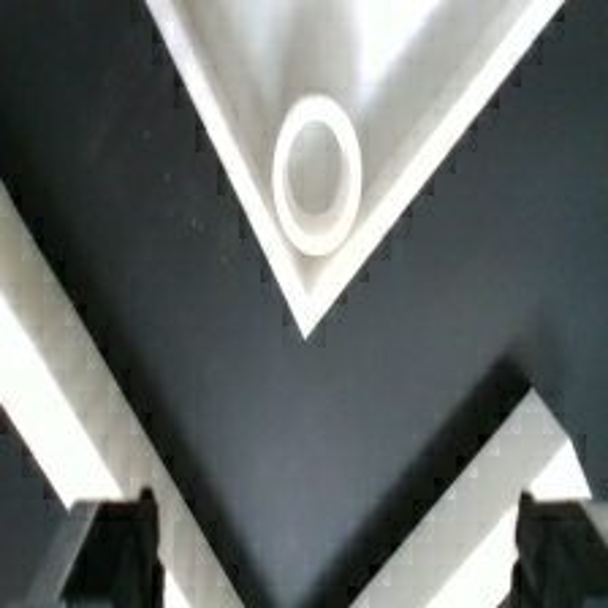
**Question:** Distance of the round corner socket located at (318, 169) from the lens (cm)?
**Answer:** 18.0

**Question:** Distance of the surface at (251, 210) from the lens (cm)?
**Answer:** 15.4

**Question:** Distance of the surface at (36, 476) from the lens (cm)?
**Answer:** 20.0

